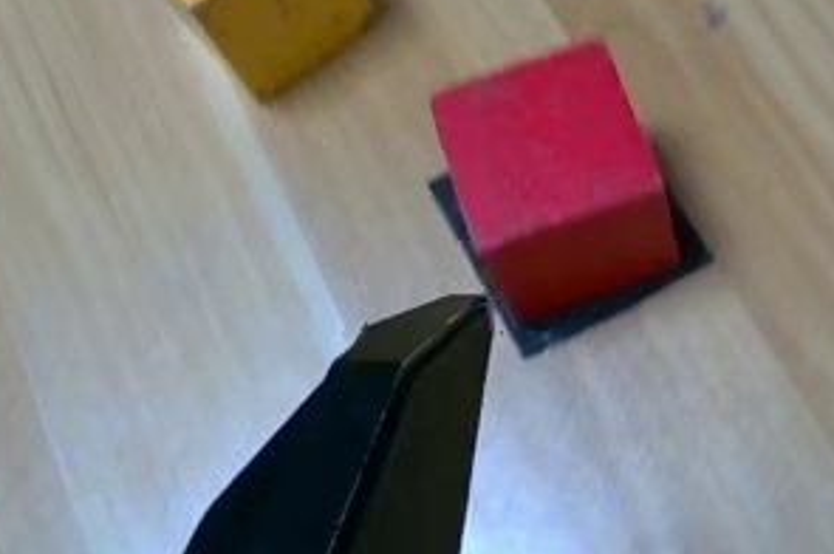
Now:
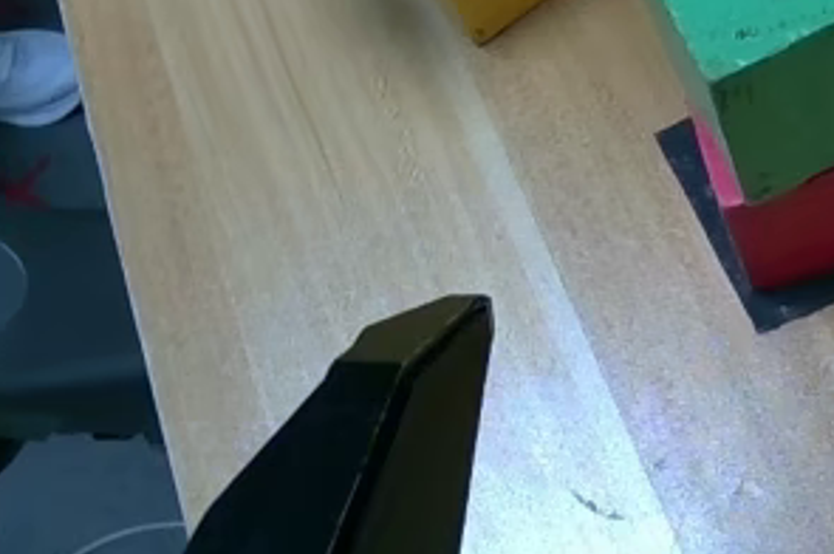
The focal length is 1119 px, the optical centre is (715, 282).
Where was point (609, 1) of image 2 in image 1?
[382, 63]
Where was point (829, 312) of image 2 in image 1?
[586, 336]
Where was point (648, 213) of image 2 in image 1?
[423, 255]
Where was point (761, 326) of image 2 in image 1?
[526, 352]
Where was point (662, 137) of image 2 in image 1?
[433, 185]
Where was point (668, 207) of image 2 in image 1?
[441, 249]
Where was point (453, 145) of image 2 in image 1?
[238, 197]
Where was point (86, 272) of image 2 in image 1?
out of view
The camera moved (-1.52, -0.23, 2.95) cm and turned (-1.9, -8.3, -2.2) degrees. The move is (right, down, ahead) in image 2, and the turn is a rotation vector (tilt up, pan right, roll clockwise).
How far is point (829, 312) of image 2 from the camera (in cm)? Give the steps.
Match in image 1: (586, 336)
Lens distortion: small
With the camera's turn undone = (586, 336) rotated by (1.9, 8.3, 2.2) degrees = (747, 297)
Parallax in x = 747 - 829 = -82 px
Pixels from centre = 747 - 715 = 32 px
Depth = (focal length · move right - pixels from centre · move ahead) / parallax = (1119 · (-1.52) - 32 · 2.95) / (-82) = (-1700.88 - 94.4) / (-82) = -1795.28 / (-82) = 21.9 cm
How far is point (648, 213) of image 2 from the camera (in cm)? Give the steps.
Match in image 1: (423, 255)
Lens distortion: small
With the camera's turn undone = (423, 255) rotated by (1.9, 8.3, 2.2) degrees = (593, 211)
Parallax in x = 593 - 648 = -55 px
Pixels from centre = 593 - 715 = -122 px
Depth = (focal length · move right - pixels from centre · move ahead) / parallax = (1119 · (-1.52) - (-122) · 2.95) / (-55) = (-1700.88 - (-359.9)) / (-55) = -1340.98 / (-55) = 24.4 cm
